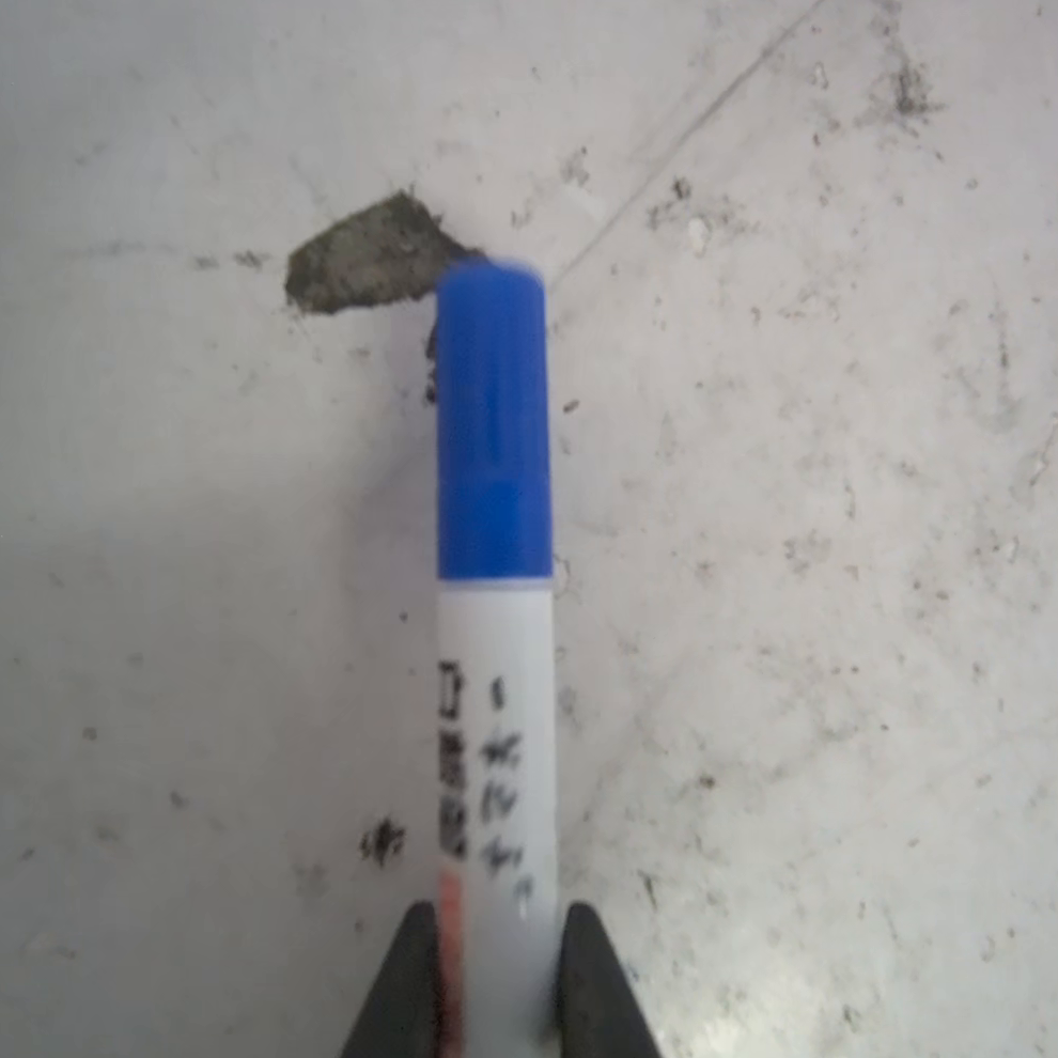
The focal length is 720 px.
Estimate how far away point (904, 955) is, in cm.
11.0
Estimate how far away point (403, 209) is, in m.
0.104
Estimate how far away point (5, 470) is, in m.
0.093
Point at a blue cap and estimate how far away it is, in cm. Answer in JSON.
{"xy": [495, 517], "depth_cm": 8.2}
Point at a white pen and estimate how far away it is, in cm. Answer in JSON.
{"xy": [495, 624], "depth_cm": 8.1}
